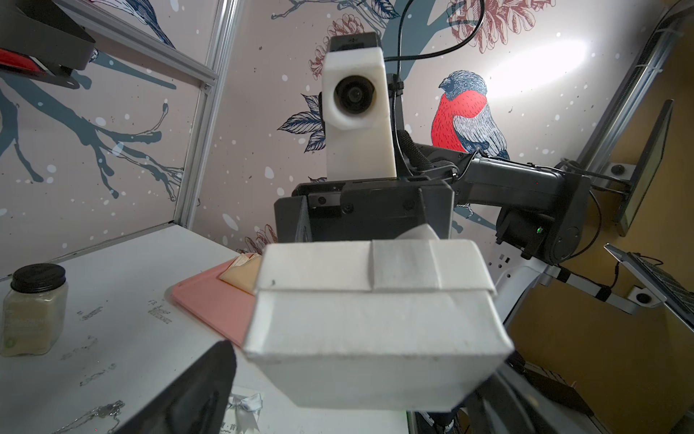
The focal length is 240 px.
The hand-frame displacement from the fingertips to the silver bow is 5 in to the left, 11 in down and 5 in forward.
